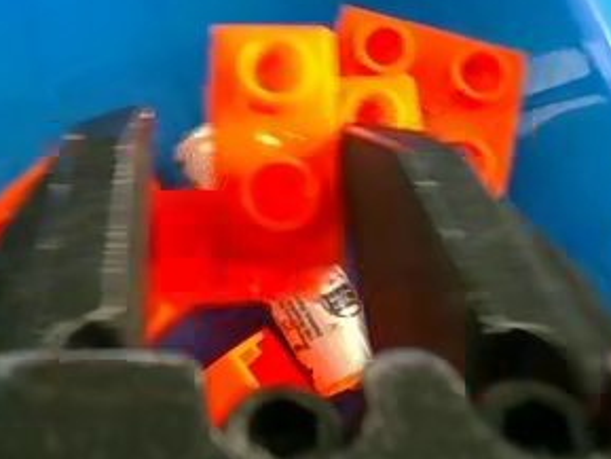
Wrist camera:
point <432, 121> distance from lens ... 13.0 cm.
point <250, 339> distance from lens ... 13.4 cm.
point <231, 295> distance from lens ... 10.9 cm.
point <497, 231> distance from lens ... 7.9 cm.
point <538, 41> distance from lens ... 15.6 cm.
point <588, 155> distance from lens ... 15.1 cm.
